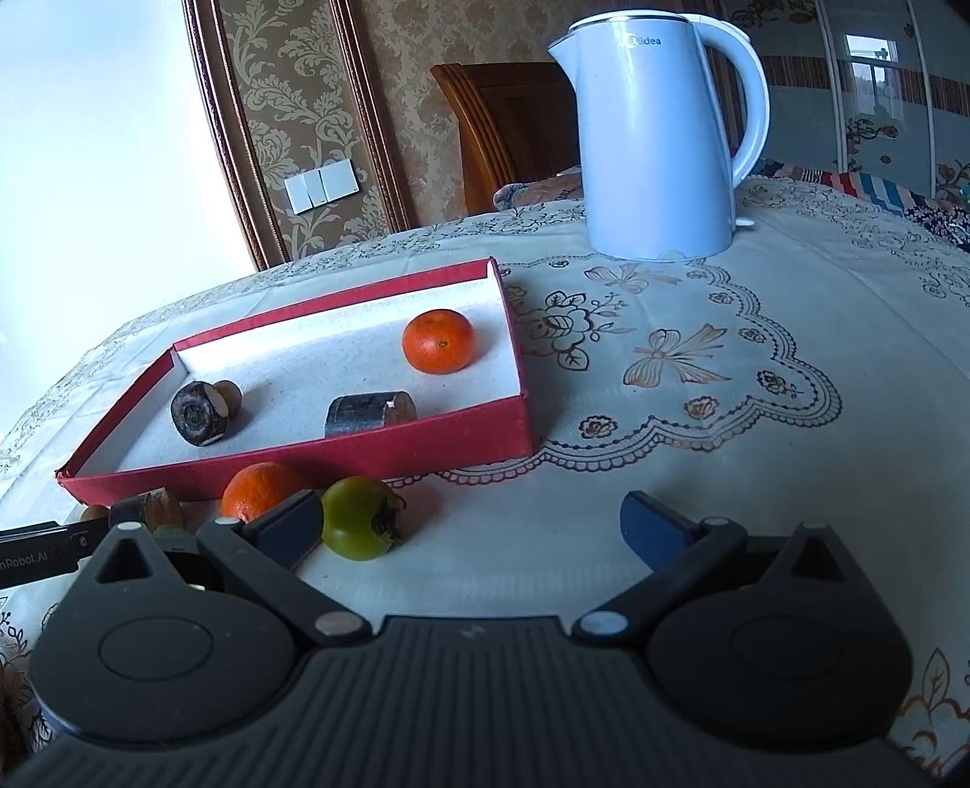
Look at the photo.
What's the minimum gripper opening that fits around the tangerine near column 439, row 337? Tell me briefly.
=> About 4.4 cm.
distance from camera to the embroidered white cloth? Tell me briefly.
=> About 19.9 cm from the camera.
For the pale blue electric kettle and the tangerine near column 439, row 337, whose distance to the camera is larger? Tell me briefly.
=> Farther: the pale blue electric kettle
